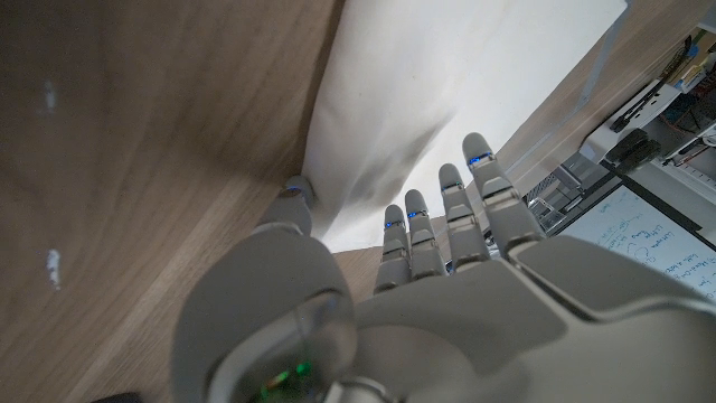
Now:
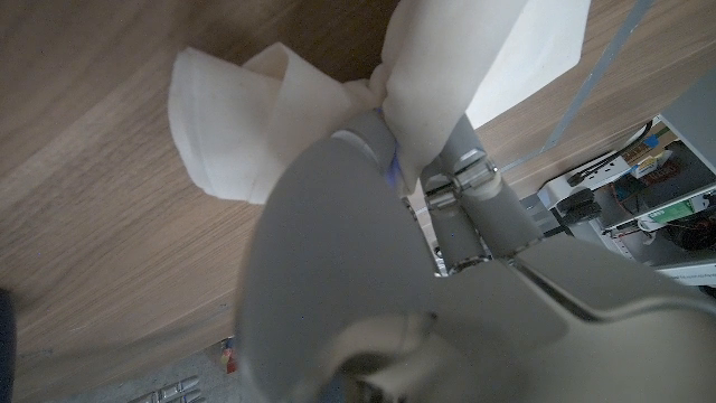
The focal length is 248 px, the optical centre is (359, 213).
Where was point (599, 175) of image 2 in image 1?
[645, 110]
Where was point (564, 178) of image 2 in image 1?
[606, 126]
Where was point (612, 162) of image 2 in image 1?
[657, 93]
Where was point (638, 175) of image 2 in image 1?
[685, 89]
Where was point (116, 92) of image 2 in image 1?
[216, 210]
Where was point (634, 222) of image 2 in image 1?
[699, 140]
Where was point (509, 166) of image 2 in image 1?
[543, 139]
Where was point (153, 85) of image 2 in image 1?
[241, 194]
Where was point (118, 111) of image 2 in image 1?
[217, 224]
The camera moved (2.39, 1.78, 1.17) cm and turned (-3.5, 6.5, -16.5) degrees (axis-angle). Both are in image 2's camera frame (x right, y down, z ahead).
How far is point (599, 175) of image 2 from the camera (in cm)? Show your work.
In image 1: (645, 110)
Lens distortion: small, but non-square pixels can throw off triangulation
Estimated depth ≈ 52.0 cm
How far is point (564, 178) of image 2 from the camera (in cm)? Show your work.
In image 1: (606, 126)
Lens distortion: small
Corrected for the turn = (606, 126) rotated by (3.5, -6.5, 16.5) degrees = (573, 183)
Disparity in x = 573 − 564 = 9 px, too small to triangulate
Estimated depth ≈ 54.4 cm
